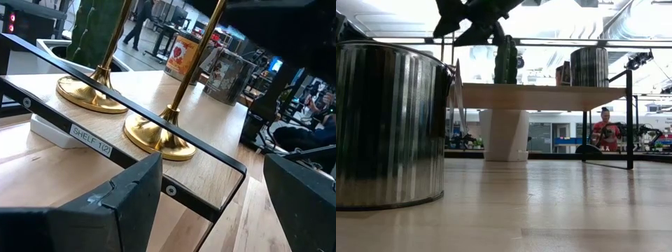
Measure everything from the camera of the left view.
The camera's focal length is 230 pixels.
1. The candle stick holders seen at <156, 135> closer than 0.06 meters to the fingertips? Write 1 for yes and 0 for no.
0
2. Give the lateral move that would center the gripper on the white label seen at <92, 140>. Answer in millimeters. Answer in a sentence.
To be in line with the white label seen at <92, 140>, the fingertips should slide 85 millimeters to the left.
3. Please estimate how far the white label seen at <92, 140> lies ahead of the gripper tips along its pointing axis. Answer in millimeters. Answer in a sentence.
Ignoring sideways offset, the white label seen at <92, 140> is ahead of the fingertips along the gripper's pointing direction by 56 millimeters.
